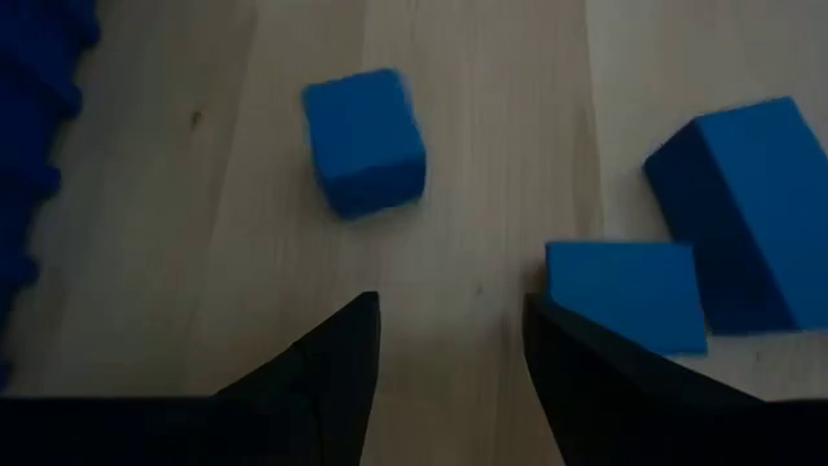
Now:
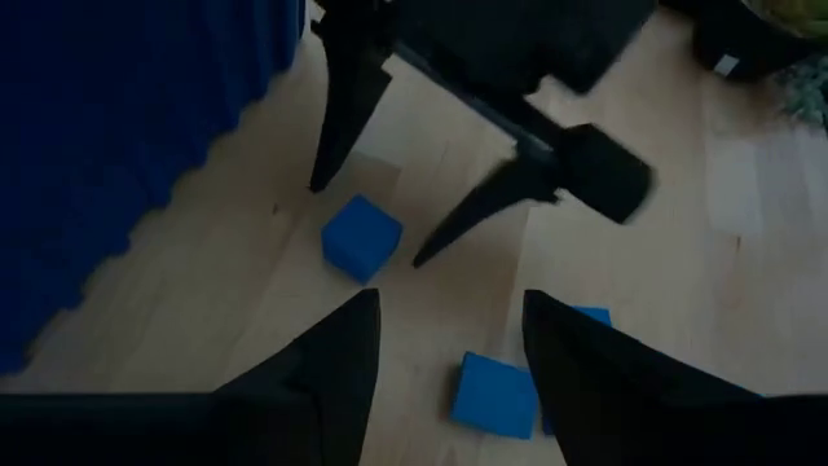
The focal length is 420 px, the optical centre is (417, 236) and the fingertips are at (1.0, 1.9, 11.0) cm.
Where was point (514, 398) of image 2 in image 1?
[656, 287]
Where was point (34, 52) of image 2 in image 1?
out of view
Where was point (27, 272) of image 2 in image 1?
out of view
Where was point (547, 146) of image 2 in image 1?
out of view
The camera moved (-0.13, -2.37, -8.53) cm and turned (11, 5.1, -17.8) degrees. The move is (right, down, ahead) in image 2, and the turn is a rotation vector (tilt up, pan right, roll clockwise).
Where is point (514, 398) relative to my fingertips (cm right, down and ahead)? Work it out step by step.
Same point in image 1: (656, 287)
Lens distortion: small
Without the rotation = (656, 287) rotated by (-11, -5.1, 17.8) degrees = (582, 434)
Parallax in x = 582 - 514 = 68 px
Pixels from centre = 582 - 417 = 165 px
Depth = (focal length * move right - pixels from centre * move ahead) / parallax = (420 * (-0.13) - 165 * (-8.53)) / 68 = (-54.6 - (-1407.45)) / 68 = 1352.85 / 68 = 19.9 cm
Right of the camera = (x - centre x) * depth / focal length = (514 - 417) * 19.9 / 420 = 4.6 cm
Down from the camera = (y - centre y) * depth / focal length = (398 - 236) * 19.9 / 420 = 7.7 cm
From the fingertips = (right, down, depth) - fingertips = (4.6, 7.7, 19.9) - (1.0, 1.9, 11.0) = (3.6, 5.8, 8.9) cm
Between the fingers? no
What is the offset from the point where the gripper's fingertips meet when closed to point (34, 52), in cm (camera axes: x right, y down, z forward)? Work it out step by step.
Same point in image 1: out of view, so can't triangulate
Depth by eye ≈ 12.4 cm
Right of the camera = (x - centre x) * depth / focal length = (34 - 417) * 12.4 / 420 = -11.3 cm
Down from the camera = (y - centre y) * depth / focal length = (52 - 236) * 12.4 / 420 = -5.4 cm
From the fingertips = (right, down, depth) - fingertips = (-11.3, -5.4, 12.4) - (1.0, 1.9, 11.0) = (-12.3, -7.3, 1.4) cm
Between the fingers? no
